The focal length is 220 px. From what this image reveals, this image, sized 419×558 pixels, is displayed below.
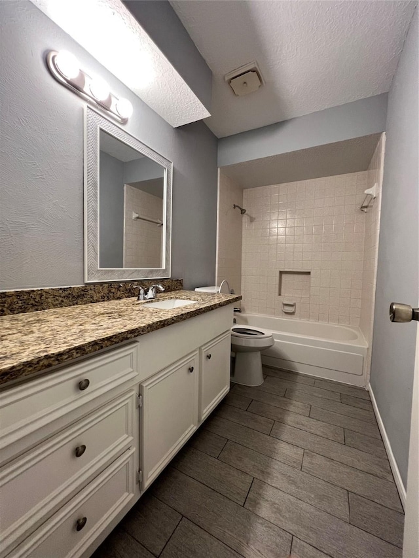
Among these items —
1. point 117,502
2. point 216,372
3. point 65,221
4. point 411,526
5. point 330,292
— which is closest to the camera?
point 411,526

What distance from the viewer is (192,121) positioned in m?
1.71

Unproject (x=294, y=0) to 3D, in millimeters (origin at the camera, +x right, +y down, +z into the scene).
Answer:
(455, -1486, 1166)

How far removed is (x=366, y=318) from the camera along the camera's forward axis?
216cm

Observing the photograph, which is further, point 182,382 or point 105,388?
point 182,382

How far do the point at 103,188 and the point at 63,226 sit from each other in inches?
13.6

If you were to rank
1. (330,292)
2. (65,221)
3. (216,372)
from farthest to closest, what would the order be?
(330,292), (216,372), (65,221)

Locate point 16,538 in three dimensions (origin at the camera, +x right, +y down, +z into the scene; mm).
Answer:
(-456, 615, 518)

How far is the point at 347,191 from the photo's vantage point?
263 centimetres

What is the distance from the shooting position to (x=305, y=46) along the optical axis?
1400 millimetres

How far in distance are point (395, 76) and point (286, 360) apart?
249 cm

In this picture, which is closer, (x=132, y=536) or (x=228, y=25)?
(x=132, y=536)

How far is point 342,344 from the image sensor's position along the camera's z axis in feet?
6.81

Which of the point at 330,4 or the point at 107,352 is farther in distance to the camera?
the point at 330,4

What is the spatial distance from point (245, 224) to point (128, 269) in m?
2.21

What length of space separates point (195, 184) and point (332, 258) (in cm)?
190

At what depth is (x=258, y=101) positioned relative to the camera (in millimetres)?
1887

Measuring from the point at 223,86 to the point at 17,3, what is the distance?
128 cm

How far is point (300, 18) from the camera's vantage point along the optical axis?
49.1 inches

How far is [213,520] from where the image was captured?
0.91 meters

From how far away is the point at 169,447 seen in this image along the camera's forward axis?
105 cm

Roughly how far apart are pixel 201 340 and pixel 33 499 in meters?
0.85

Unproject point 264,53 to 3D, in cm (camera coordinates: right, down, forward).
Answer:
(37, -150, 146)
